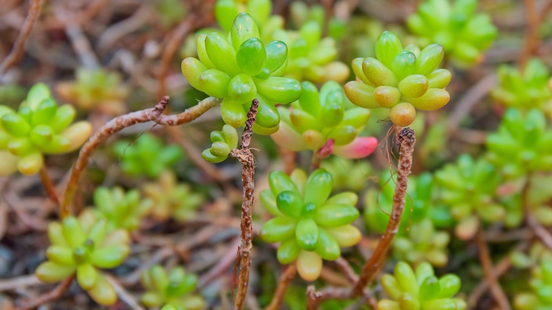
- est. length of the brown woody stem @ (x=245, y=204) (centimetres): 6.5
- Euclidean the green succulent rosette @ (x=243, y=74)–the brown woody stem @ (x=245, y=204) (centimetres): 4.0
